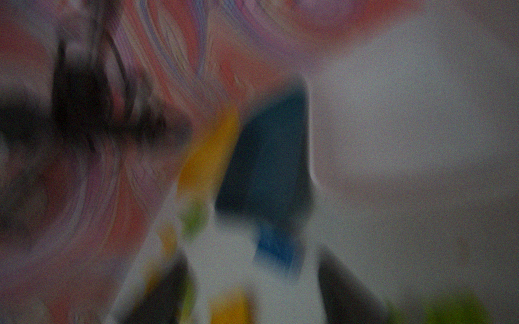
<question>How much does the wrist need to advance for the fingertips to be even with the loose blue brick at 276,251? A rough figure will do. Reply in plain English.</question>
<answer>Around 0.10 m to go.</answer>
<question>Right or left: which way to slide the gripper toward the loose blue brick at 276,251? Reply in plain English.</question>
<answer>Should be right.</answer>
